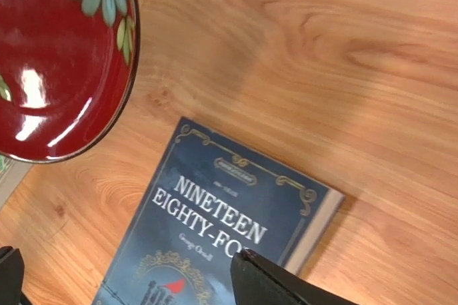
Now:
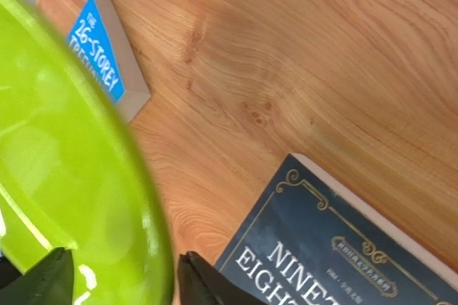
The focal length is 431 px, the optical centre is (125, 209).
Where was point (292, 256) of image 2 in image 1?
[190, 182]
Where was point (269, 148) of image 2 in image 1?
[168, 121]
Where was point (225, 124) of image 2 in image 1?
[136, 112]
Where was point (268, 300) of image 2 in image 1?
[178, 219]
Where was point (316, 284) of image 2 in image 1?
[208, 194]
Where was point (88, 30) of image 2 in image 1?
hidden
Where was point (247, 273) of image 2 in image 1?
[161, 206]
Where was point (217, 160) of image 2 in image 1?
[132, 139]
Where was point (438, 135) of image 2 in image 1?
[267, 89]
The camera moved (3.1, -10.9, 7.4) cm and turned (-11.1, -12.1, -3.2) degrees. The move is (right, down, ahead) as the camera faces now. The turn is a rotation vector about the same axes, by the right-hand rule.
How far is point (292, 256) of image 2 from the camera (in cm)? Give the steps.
Match in image 1: (190, 182)
Lens distortion: small
Without the rotation = (190, 182) rotated by (11.1, 12.1, 3.2) degrees = (296, 98)
Shift in y = 98 - 256 = -158 px
Pixels from centre = 98 - 209 = -111 px
Depth = (focal length × move down - pixels from centre × move ahead) / shift = (431 × (-10.9) - (-111) × 7.4) / (-158) = (-4697.9 - (-821.4)) / (-158) = -3876.5 / (-158) = 24.5 cm
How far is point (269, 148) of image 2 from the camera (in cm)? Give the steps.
Match in image 1: (168, 121)
Lens distortion: small
Without the rotation = (168, 121) rotated by (11.1, 12.1, 3.2) degrees = (278, 28)
Shift in y = 28 - 148 = -120 px
Pixels from centre = 28 - 209 = -181 px
Depth = (focal length × move down - pixels from centre × move ahead) / shift = (431 × (-10.9) - (-181) × 7.4) / (-120) = (-4697.9 - (-1339.4)) / (-120) = -3358.5 / (-120) = 28.0 cm
